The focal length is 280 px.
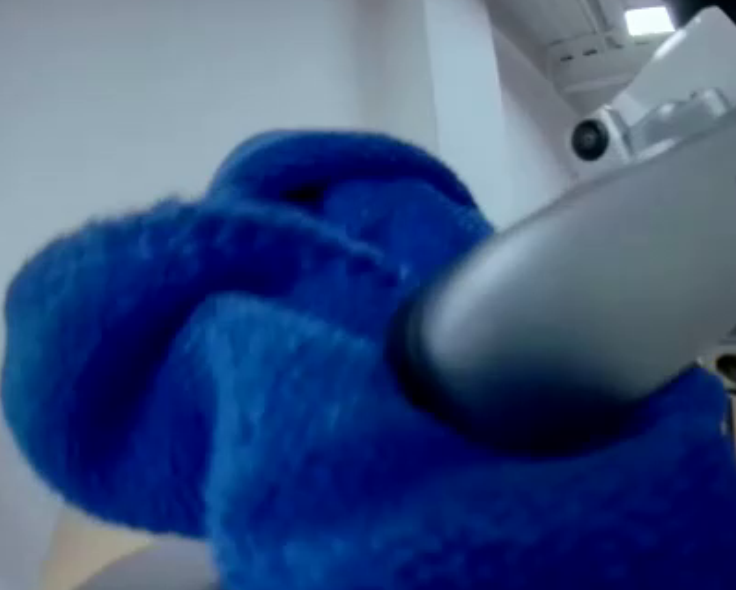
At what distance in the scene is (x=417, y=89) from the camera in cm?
88.4

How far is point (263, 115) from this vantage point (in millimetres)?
815

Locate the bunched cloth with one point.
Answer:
(311,433)

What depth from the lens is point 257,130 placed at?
0.812 metres

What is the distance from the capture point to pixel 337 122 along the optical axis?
0.948m

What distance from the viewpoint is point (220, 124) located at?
75.3cm
